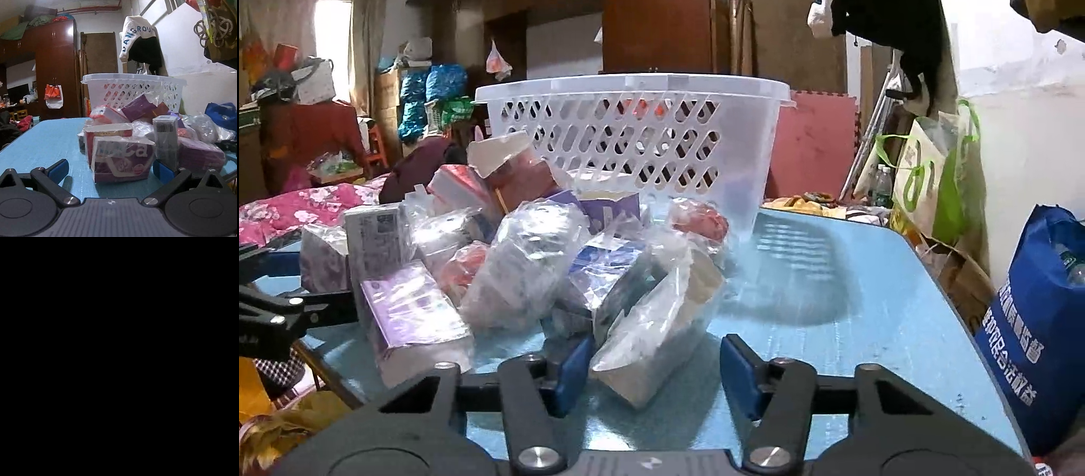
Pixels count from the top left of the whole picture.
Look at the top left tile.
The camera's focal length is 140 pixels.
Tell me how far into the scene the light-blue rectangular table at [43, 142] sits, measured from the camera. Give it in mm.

The light-blue rectangular table at [43, 142] sits about 243 mm away.

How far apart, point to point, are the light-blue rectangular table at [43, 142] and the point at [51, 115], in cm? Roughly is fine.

Somewhere around 239 cm.

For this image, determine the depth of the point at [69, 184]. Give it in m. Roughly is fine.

Around 0.13 m.

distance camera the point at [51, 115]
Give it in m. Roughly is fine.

Maybe 2.35 m.

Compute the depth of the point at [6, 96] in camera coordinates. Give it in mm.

Around 2280 mm.

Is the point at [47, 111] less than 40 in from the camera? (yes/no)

no

